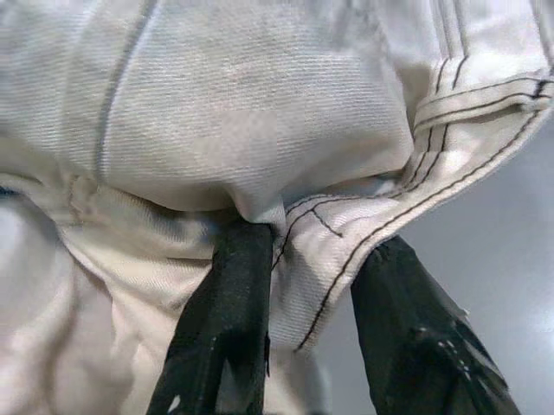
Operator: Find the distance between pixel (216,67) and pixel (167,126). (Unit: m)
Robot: about 0.015 metres
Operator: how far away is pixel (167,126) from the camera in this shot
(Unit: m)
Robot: about 0.071 metres
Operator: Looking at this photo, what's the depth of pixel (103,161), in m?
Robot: about 0.074 metres
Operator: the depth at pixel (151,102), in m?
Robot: about 0.070 metres
